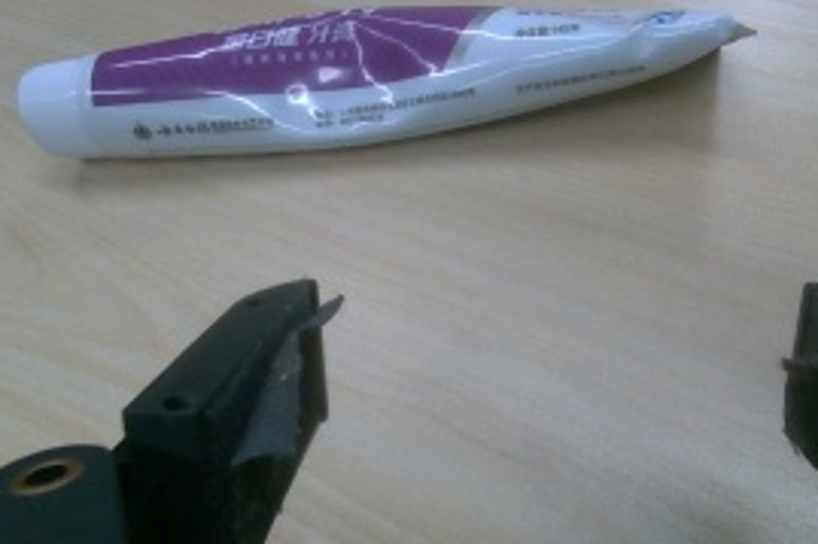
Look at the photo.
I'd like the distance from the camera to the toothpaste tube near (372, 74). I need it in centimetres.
roughly 18 cm
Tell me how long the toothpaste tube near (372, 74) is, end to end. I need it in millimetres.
roughly 195 mm
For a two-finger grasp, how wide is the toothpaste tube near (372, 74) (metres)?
roughly 0.04 m
